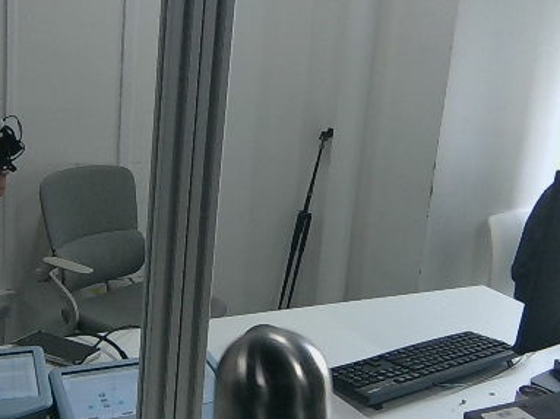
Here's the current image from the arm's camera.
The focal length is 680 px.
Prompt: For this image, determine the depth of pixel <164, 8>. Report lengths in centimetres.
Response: I'd say 60.2 cm.

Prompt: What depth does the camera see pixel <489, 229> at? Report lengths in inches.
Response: Around 107.0 in.

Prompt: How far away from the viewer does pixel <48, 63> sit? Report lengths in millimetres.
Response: Roughly 2398 mm from the viewpoint.

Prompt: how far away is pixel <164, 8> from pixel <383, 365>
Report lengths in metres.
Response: Looks like 0.923 m.

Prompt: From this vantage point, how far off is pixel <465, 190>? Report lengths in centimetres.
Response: 262.2 cm.

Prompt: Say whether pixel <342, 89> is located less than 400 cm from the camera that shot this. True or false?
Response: true

